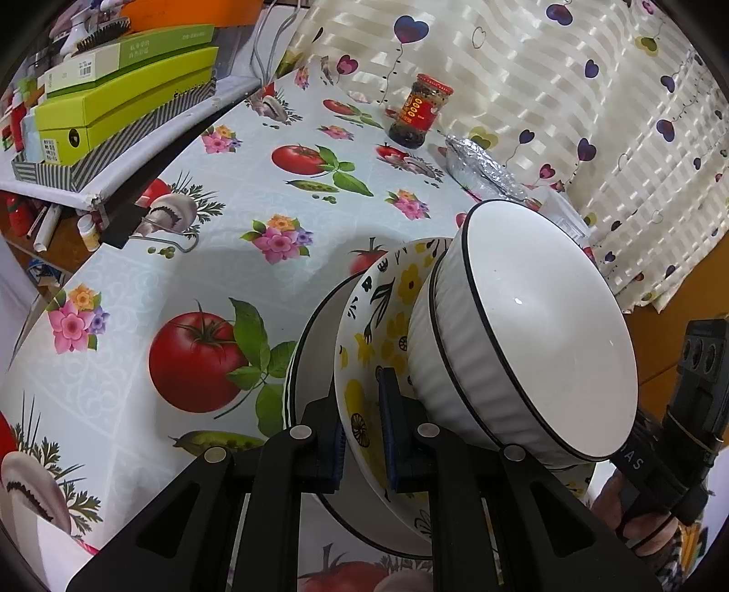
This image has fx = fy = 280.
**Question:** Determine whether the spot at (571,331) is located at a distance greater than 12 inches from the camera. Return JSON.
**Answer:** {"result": false}

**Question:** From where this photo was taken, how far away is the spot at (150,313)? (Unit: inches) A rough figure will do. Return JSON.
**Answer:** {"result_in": 6}

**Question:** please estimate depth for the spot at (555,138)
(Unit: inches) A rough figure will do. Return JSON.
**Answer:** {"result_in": 18}

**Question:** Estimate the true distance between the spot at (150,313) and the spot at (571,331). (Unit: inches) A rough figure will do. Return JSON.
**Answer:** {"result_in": 10}

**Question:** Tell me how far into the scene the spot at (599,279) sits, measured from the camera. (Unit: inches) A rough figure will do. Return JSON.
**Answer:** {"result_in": 5}

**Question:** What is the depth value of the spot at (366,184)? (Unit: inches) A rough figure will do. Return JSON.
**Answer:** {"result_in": 12}

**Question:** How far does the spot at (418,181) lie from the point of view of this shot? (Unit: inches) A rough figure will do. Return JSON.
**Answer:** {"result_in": 14}

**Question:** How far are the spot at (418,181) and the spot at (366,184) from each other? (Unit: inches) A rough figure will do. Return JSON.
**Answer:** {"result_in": 4}

